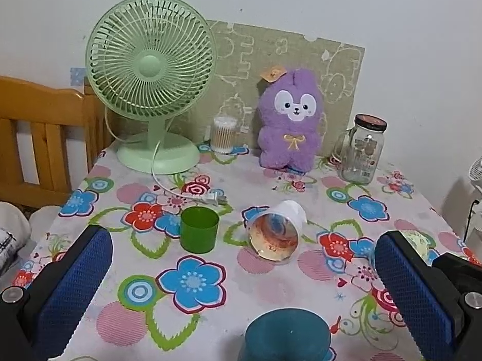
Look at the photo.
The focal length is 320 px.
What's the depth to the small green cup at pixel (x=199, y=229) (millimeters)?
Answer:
393mm.
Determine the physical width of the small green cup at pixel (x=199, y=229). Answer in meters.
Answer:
0.05m.
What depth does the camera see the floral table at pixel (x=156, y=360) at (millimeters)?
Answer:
247mm.
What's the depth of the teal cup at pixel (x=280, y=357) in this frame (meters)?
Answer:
0.17m.
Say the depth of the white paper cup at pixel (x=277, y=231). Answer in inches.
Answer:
19in.
